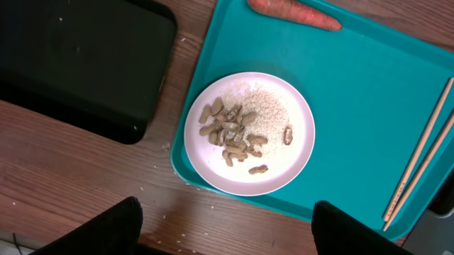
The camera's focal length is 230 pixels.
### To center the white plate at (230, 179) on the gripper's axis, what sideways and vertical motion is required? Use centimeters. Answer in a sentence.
The sideways and vertical offset from the gripper's axis to the white plate at (230, 179) is 0.5 centimetres right and 16.1 centimetres down.

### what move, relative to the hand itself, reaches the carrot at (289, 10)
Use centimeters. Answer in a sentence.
The move is 7.5 centimetres right, 7.8 centimetres up and 24.5 centimetres forward.

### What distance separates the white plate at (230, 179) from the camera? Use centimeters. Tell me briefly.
Roughly 36.4 centimetres.

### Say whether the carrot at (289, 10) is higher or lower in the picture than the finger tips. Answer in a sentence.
The carrot at (289, 10) is higher in the picture.

